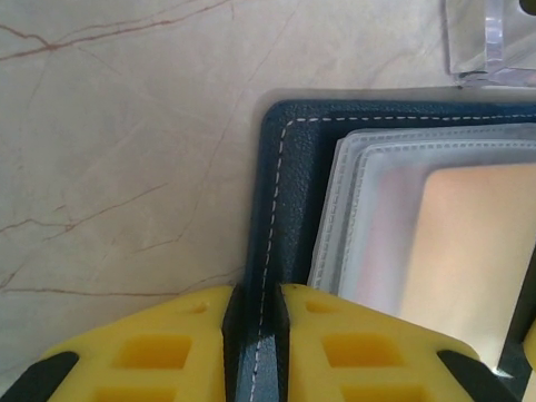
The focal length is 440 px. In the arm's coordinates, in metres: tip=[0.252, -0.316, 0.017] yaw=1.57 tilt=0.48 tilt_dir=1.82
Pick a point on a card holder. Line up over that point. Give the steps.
Card holder: pixel (276, 195)
Where the gripper would land: (256, 306)
Gap right in the picture ~ 0.004 m
Gap up in the picture ~ 0.026 m
Picture right, in the arm's axes = (cos(yaw), sin(yaw)) = (cos(1.57), sin(1.57)) = (0.001, 1.000)
Picture up, in the arm's axes = (-sin(yaw), cos(yaw)) = (-1.000, 0.001)
Move = gap right * picture right + gap up * picture up = 0.004 * (0.001, 1.000) + 0.026 * (-1.000, 0.001) = (-0.026, 0.004) m
Goal = tip + move = (0.252, -0.316) + (-0.026, 0.004) = (0.226, -0.312) m
Length of the move = sqrt((-0.026)**2 + 0.004**2) = 0.026 m
Lined up already (within 0.02 m)? 0.026 >= 0.02, so no
